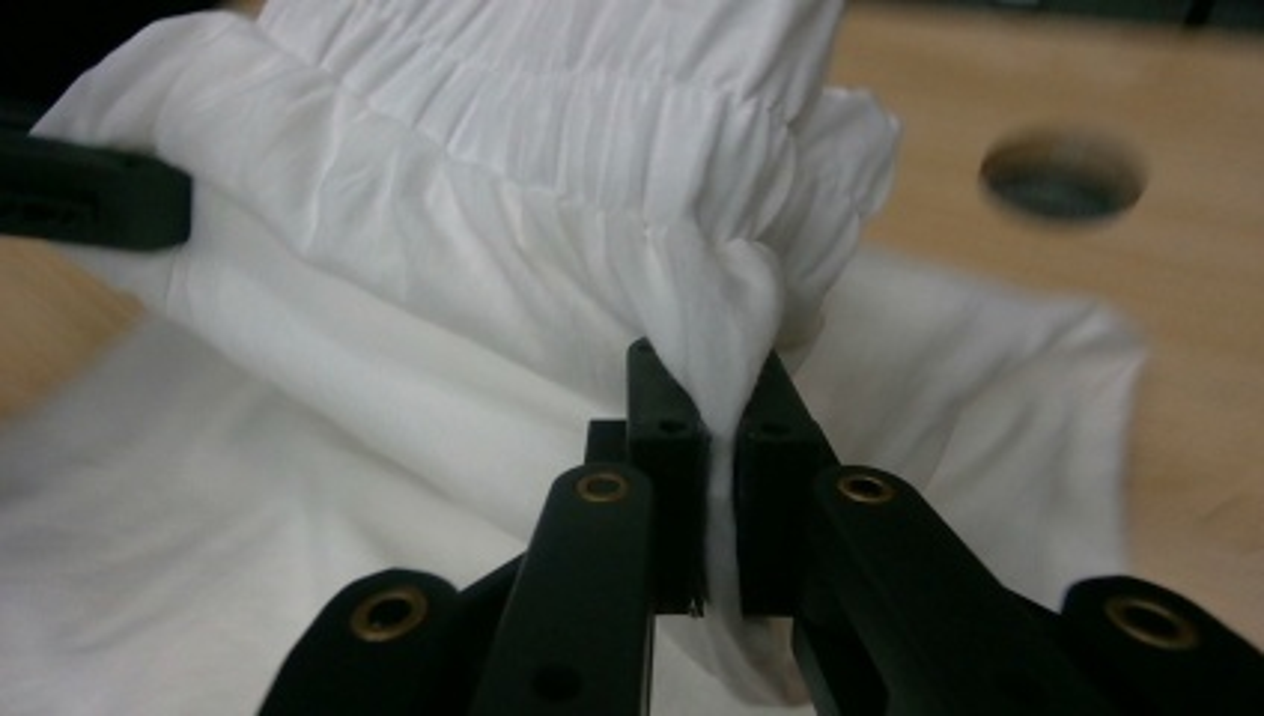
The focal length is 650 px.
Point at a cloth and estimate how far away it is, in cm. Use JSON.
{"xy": [520, 183], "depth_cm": 11.9}
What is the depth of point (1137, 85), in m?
0.24
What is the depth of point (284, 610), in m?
0.19
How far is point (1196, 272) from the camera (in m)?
0.20
